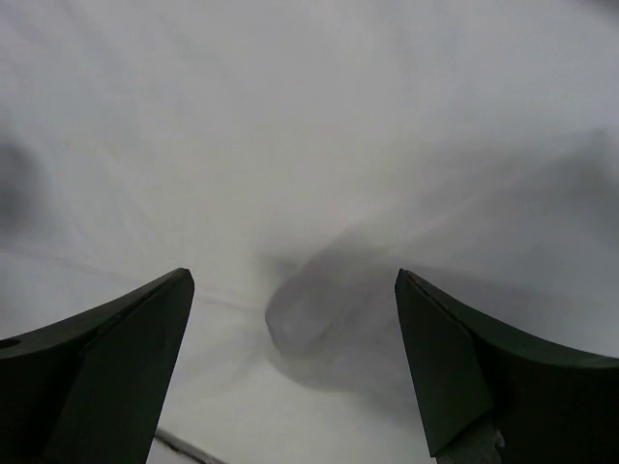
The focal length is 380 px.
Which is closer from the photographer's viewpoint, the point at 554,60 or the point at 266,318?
the point at 554,60

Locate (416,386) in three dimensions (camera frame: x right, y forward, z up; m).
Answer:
(0.035, 0.124, -0.049)

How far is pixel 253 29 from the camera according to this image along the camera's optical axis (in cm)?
17.2

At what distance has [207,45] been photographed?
18.4 cm

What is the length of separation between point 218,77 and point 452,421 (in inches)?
6.94

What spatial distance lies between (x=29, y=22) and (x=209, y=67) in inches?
5.51

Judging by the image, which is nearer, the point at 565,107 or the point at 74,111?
the point at 565,107

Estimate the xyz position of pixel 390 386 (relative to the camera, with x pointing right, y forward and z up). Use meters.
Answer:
(0.042, 0.195, -0.077)

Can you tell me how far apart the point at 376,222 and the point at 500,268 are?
5.5 cm

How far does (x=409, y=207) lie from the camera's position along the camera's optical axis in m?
0.165

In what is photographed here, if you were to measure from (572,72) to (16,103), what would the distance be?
32.4 cm

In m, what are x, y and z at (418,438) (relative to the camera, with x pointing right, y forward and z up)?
(0.057, 0.197, -0.105)

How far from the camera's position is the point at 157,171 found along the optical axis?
0.222m

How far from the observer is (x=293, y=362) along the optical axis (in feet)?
0.719

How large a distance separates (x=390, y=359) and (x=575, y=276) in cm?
9.0

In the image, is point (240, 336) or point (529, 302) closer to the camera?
point (529, 302)

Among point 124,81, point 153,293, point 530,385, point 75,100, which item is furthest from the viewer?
point 75,100

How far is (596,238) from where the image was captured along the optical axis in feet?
0.455

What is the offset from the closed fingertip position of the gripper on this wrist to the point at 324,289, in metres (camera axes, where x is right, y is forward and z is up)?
(0.014, 0.046, -0.010)

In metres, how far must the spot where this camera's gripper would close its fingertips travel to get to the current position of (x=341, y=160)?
0.060

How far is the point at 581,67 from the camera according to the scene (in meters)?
0.127

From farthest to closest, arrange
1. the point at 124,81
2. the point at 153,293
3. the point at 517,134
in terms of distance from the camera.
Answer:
the point at 124,81 → the point at 517,134 → the point at 153,293

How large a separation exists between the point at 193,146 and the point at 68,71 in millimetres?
103

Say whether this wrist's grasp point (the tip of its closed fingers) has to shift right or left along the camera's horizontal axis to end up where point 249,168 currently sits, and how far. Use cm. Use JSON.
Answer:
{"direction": "left", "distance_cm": 2.5}

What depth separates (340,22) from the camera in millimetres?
155

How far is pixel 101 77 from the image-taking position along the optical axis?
0.722ft

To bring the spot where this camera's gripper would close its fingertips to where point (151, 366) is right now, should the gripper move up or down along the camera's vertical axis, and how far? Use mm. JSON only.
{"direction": "down", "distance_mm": 22}
